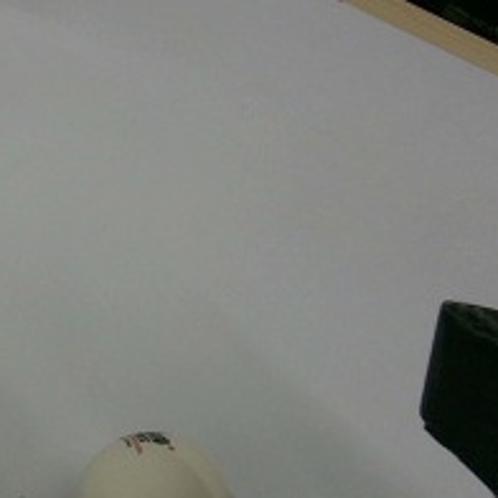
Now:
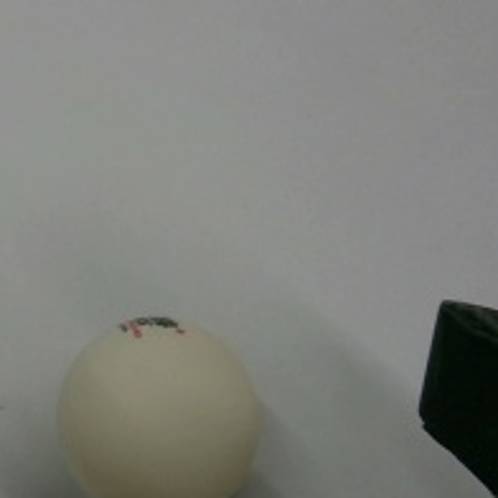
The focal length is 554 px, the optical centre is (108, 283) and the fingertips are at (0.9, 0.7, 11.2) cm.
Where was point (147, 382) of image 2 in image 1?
[146, 491]
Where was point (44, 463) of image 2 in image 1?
out of view
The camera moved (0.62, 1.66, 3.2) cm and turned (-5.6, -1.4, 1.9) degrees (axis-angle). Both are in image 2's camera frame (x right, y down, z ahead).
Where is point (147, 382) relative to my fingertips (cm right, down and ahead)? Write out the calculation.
Match in image 1: (146, 491)
Lens distortion: small
Without the rotation = (146, 491) rotated by (5.6, 1.4, -1.9) degrees = (164, 430)
Parallax in y = 430 − 382 = 48 px
Pixels from centre = 430 − 283 = 147 px
Depth = (focal length × move down − pixels from centre × move ahead) / parallax = (554 × 1.66 − 147 × 3.2) / 48 = (919.64 − 470.4) / 48 = 449.24 / 48 = 9.4 cm
Right of the camera = (x − centre x) × depth / focal length = (147 − 108) × 9.4 / 554 = 0.7 cm
Down from the camera = (y − centre y) × depth / focal length = (382 − 283) × 9.4 / 554 = 1.7 cm
From the fingertips = (right, down, depth) − fingertips = (0.7, 1.7, 9.4) − (0.9, 0.7, 11.2) = (-0.2, 1.0, -1.8) cm
Between the fingers? yes
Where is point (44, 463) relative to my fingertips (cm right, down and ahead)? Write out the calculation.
Match in image 1: out of view, so can't triangulate
Estimated depth ≈ 12.1 cm
Right of the camera = (x − centre x) × depth / focal length = (44 − 108) × 12.1 / 554 = -1.4 cm
Down from the camera = (y − centre y) × depth / focal length = (463 − 283) × 12.1 / 554 = 3.9 cm
From the fingertips = (right, down, depth) − fingertips = (-1.4, 3.9, 12.1) − (0.9, 0.7, 11.2) = (-2.3, 3.2, 0.9) cm
Between the fingers? no
